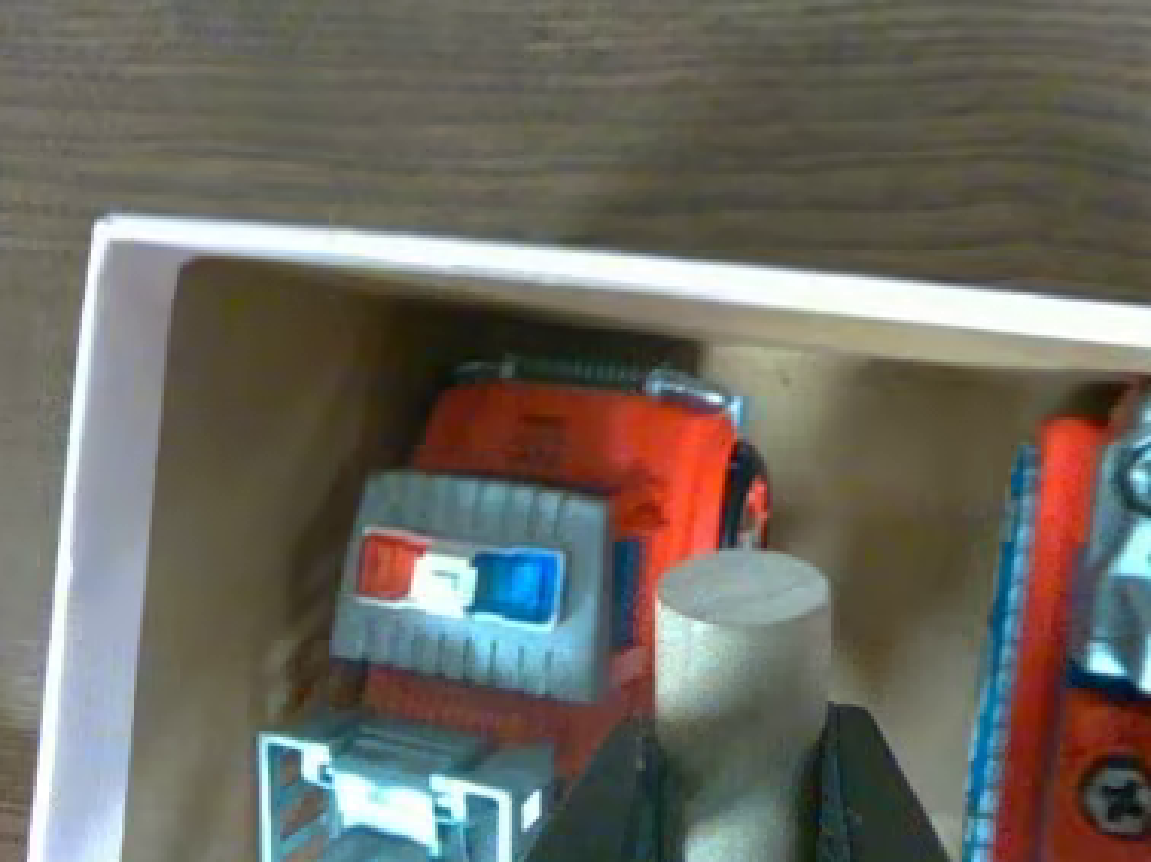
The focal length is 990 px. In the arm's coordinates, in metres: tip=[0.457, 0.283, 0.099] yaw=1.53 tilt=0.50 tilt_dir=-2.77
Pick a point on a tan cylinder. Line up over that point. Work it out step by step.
Tan cylinder: at (741, 601)
Going straight down, the gripper lands at: (707, 767)
Gap right in the picture ≈ 0.004 m
Gap up in the picture ≈ 0.017 m
Picture right, in the arm's axes = (cos(yaw), sin(yaw)) = (cos(1.53), sin(1.53)) = (0.041, 0.999)
Picture up, in the arm's axes = (-sin(yaw), cos(yaw)) = (-0.999, 0.041)
Move = gap right × picture right + gap up × picture up = 0.004 × (0.041, 0.999) + 0.017 × (-0.999, 0.041) = (-0.017, 0.005) m
Target = tip + move = (0.457, 0.283) + (-0.017, 0.005) = (0.440, 0.288) m
Length of the move = √((-0.017)² + 0.005²) = 0.018 m
Lined up to begin with (within 0.02 m)? 0.018 < 0.02, so yes
